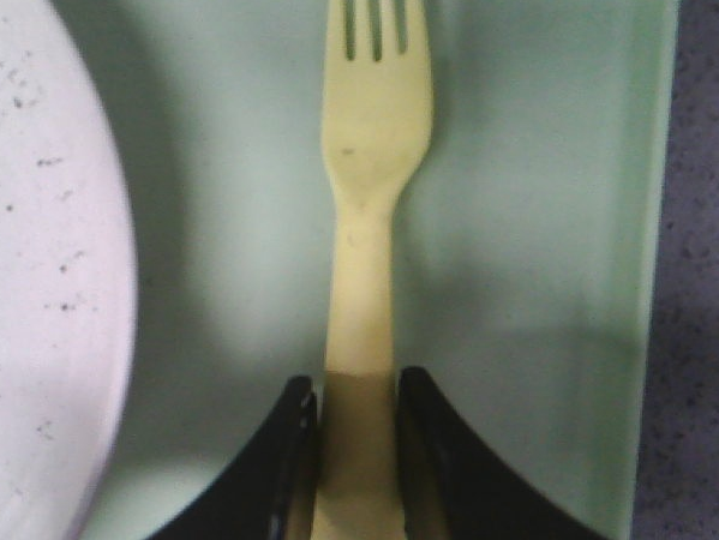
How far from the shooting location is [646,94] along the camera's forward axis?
130 mm

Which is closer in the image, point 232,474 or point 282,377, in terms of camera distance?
point 232,474

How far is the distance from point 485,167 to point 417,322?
0.04 meters

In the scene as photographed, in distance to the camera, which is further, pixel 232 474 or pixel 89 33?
pixel 89 33

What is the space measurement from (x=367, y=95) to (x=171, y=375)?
2.96 inches

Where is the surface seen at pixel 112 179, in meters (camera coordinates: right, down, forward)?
(-0.048, -0.018, 0.114)

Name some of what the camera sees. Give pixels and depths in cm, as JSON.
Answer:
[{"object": "pale-yellow fork", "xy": [369, 213], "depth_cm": 12.3}]

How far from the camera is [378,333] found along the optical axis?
0.384ft

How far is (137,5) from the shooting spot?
5.07 inches

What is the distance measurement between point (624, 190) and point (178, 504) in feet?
0.40

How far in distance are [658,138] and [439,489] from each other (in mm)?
94

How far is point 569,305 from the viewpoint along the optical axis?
136 millimetres

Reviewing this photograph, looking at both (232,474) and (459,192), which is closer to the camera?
(232,474)

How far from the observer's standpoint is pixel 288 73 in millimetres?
131

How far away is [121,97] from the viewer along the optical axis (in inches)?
5.10

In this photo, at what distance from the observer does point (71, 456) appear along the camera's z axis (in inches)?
4.79

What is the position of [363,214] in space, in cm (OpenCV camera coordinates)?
(0.1, -1.2, 12.2)

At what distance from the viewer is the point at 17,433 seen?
0.13 metres
